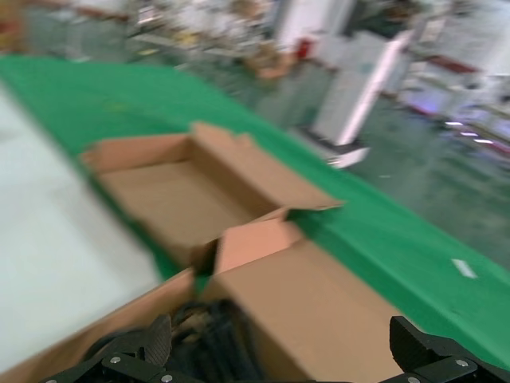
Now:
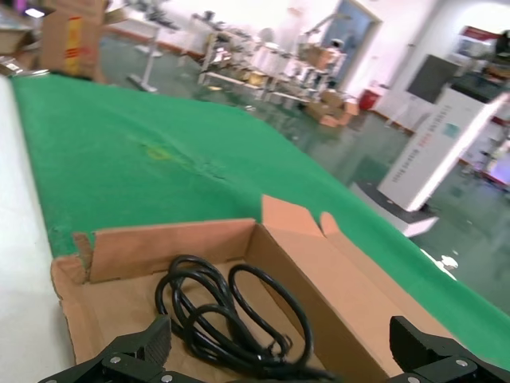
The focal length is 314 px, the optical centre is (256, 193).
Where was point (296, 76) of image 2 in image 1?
[228, 31]
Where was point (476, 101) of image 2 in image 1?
[383, 39]
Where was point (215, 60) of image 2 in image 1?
[140, 22]
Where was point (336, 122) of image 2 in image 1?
[275, 73]
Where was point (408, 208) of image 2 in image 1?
[339, 142]
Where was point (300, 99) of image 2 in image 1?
[235, 54]
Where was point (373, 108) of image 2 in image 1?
[310, 55]
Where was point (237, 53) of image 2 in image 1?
[164, 11]
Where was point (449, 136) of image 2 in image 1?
[364, 73]
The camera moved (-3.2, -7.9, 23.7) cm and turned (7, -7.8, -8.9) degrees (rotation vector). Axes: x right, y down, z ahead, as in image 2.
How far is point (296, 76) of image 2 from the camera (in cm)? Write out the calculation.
Match in image 1: (228, 31)
Lens distortion: small
With the camera's turn undone = (228, 31) rotated by (-7, 7.8, 8.9) degrees = (292, 78)
Parallax in x = 292 - 296 = -4 px, too small to triangulate
Depth ≈ 514.1 cm
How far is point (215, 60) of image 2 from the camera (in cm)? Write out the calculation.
Match in image 1: (140, 22)
Lens distortion: small
With the camera's turn undone = (140, 22) rotated by (-7, 7.8, 8.9) degrees = (214, 62)
Parallax in y = 62 - 60 = 2 px, too small to triangulate
Depth ≈ 447.3 cm
